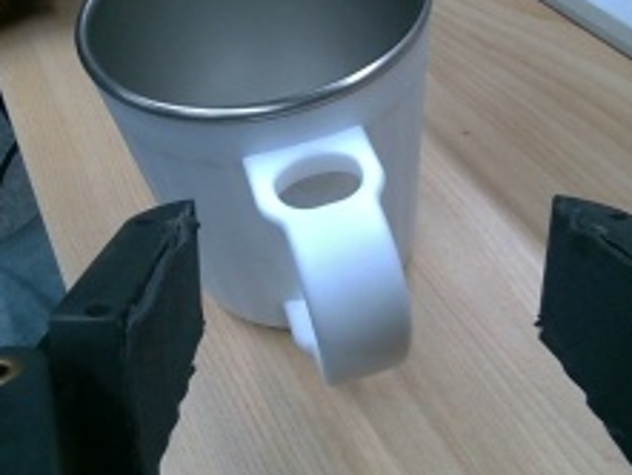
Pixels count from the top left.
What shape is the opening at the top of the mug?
The opening at the top of the mug is round.
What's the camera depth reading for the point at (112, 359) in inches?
3 inches.
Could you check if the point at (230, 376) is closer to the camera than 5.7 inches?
No.
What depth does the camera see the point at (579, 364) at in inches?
4 inches.
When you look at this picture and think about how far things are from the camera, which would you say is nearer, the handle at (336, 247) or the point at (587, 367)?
The point at (587, 367).
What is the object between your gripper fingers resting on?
A wooden surface
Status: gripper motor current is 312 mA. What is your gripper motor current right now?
My gripper motor current is 312 mA.
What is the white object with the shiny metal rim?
It is a mug with a handle.
